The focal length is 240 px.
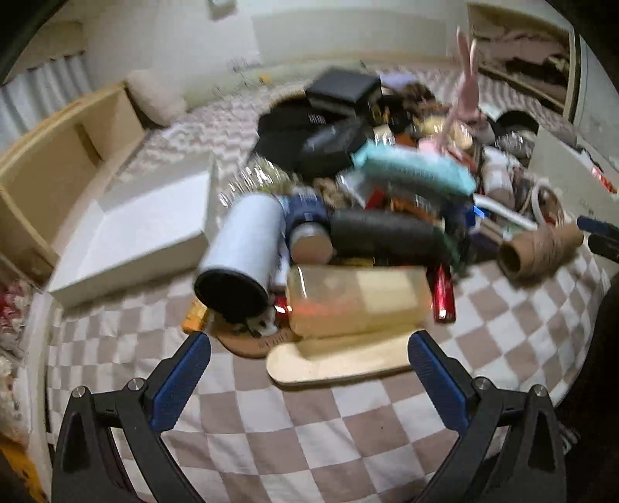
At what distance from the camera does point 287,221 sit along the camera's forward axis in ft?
0.765

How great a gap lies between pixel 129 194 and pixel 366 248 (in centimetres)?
49.1

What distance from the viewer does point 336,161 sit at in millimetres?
288

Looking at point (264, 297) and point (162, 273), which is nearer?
point (264, 297)

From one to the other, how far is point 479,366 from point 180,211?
0.444 metres

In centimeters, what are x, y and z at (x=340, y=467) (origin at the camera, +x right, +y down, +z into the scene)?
(2.4, 14.7, 12.4)

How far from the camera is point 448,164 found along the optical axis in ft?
0.775

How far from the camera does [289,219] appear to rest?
23.3cm

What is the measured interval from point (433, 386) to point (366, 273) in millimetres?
105

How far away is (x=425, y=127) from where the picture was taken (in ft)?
1.050

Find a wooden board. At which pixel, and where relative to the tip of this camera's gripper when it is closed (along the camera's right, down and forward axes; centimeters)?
[340,366], offset (2.6, 4.2, 3.7)

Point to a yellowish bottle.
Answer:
[358, 300]

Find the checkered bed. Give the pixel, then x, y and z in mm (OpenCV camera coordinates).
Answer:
(309, 433), at (2, 125, 144)

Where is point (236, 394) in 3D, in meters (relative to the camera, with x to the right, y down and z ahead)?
(-0.058, 0.106, 0.168)

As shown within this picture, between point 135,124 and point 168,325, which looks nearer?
point 168,325

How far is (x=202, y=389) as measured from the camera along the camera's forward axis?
0.561 feet

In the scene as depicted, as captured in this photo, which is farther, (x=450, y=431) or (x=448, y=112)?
(x=448, y=112)

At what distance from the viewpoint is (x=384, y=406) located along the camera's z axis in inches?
5.94

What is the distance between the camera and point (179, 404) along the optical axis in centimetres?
7.1

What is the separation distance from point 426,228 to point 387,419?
0.533 ft
